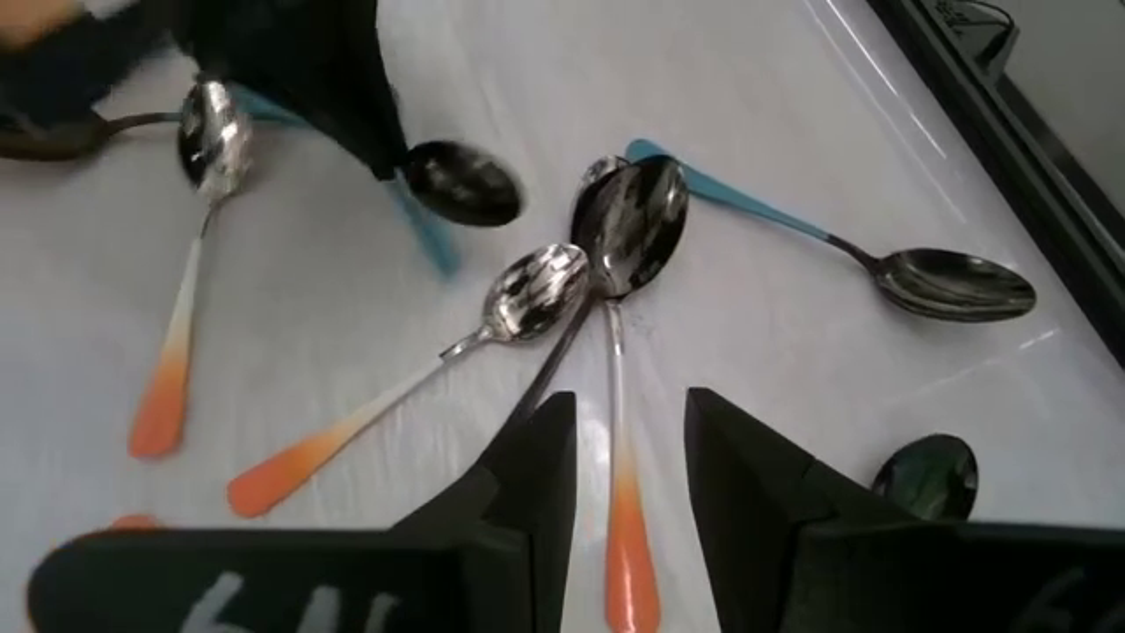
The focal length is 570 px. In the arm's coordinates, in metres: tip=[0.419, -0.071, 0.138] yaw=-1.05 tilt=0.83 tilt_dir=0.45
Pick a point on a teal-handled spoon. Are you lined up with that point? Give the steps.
Teal-handled spoon: at (879, 264)
Spot straight below the gripper: (571, 514)
Gap right in the image ≈ 0.153 m
Gap up in the image ≈ 0.118 m
Image right, in the arm's axes = (cos(yaw), sin(yaw)) = (cos(-1.05), sin(-1.05)) = (0.498, -0.867)
Image up, in the arm's axes = (-sin(yaw), cos(yaw)) = (0.867, 0.498)
Move = gap right × image right + gap up × image up = 0.153 × (0.498, -0.867) + 0.118 × (0.867, 0.498) = (0.178, -0.074) m
New position = tip + move = (0.419, -0.071) + (0.178, -0.074) = (0.597, -0.145) m
Length of the move = √(0.178² + (-0.074)²) = 0.193 m
Lined up (within 0.02 m)? 0.193 ≥ 0.02, so no
